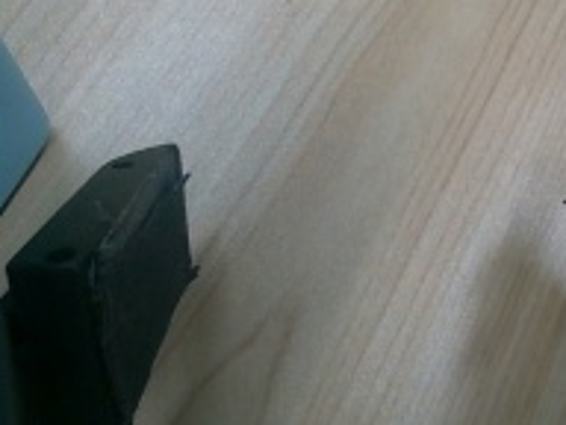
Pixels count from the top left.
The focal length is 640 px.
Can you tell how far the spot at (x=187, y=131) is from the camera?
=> In camera coordinates, the spot at (x=187, y=131) has a depth of 11.8cm.
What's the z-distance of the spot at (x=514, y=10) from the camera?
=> As far as I can tell, the spot at (x=514, y=10) is 12.6cm from the camera.
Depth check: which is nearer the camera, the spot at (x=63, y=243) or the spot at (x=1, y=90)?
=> Of the spot at (x=63, y=243) and the spot at (x=1, y=90), nearest the camera position is the spot at (x=63, y=243).
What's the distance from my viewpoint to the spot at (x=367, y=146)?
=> From the viewpoint of this photo, the spot at (x=367, y=146) is 11.6cm away.
